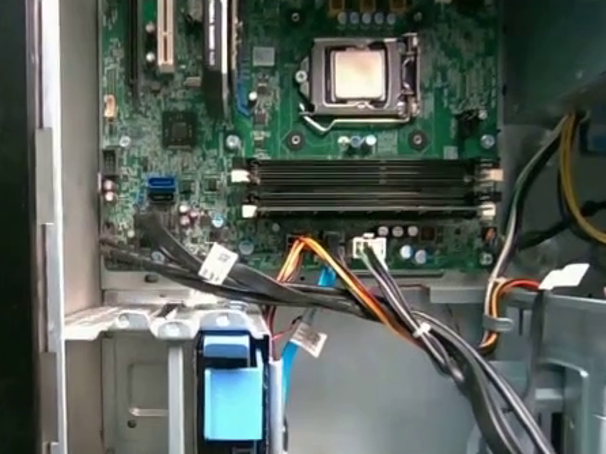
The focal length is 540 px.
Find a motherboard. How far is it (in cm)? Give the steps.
Position in the image: (295, 93)
Opposite edges: (103, 112), (497, 112)
Span in the image = 497 − 103 = 394 px
Real span ≈ 24.2 cm
Depth = focal length × real span ÷ span in the image = 540 × 24.2 ÷ 394 = 33.2 cm
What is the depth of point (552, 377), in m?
0.341
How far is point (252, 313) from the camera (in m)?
0.275
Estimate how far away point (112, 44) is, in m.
0.327
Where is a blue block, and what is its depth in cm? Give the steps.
Position in the image: (231, 390)
Opposite edges: (233, 369), (233, 439)
Span in the image = 439 − 369 = 70 px
Real span ≈ 2.6 cm
Depth = focal length × real span ÷ span in the image = 540 × 2.6 ÷ 70 = 20.1 cm
